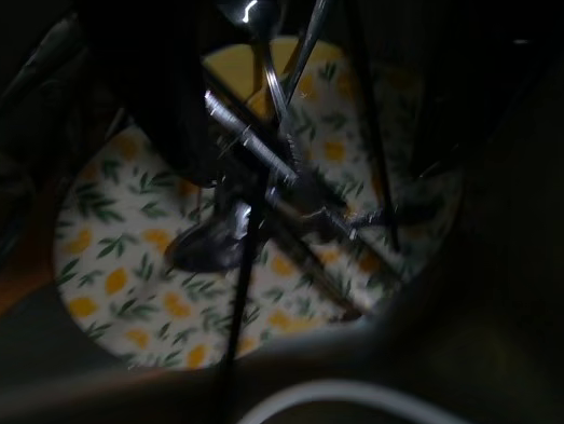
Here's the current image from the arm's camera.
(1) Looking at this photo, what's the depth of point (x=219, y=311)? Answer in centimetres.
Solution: 30.2
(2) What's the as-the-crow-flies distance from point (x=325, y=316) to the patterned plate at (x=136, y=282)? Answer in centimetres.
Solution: 14.3
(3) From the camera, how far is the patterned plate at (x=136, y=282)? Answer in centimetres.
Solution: 27.2
